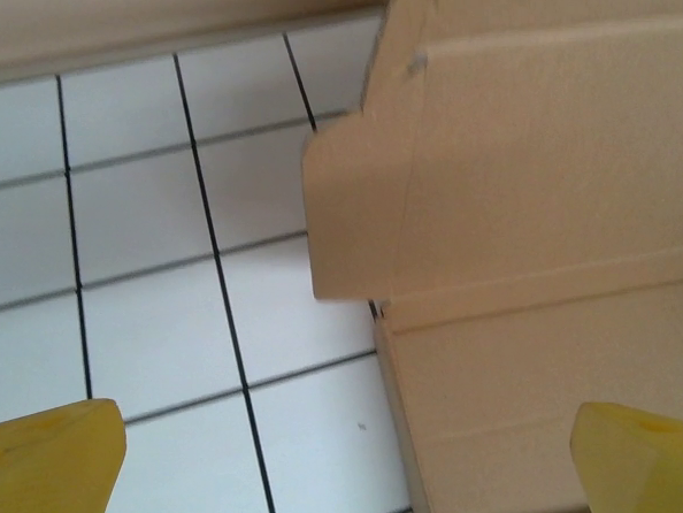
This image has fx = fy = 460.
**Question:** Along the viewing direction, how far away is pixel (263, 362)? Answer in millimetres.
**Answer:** 311

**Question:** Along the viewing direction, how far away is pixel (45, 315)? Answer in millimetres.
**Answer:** 316

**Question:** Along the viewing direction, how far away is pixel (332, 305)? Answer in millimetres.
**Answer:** 328

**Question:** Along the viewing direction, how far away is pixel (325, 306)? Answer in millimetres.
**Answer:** 328

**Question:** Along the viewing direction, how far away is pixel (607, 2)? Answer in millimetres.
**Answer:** 142

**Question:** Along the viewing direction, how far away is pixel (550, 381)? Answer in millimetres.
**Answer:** 316

